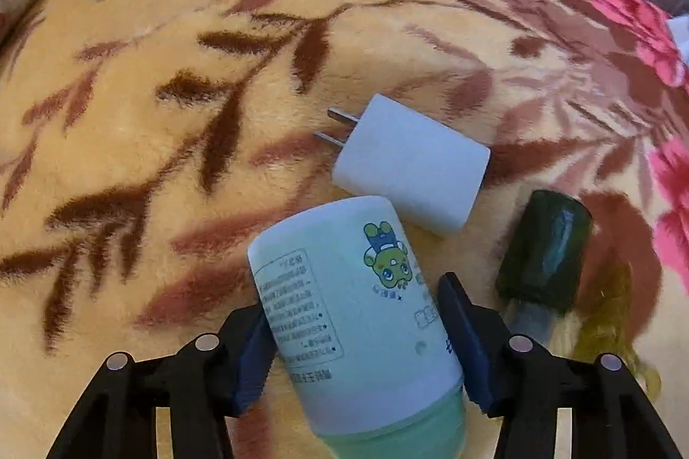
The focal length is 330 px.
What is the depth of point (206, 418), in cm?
4.9
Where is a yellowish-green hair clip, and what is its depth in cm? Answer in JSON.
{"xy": [607, 314], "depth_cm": 11.5}
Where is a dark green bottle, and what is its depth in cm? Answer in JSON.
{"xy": [543, 256], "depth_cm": 11.0}
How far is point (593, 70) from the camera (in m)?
0.202
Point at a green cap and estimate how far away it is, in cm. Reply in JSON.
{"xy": [408, 445], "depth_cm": 6.3}
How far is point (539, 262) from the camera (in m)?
0.109
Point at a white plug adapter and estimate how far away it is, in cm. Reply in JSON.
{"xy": [411, 171], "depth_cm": 11.4}
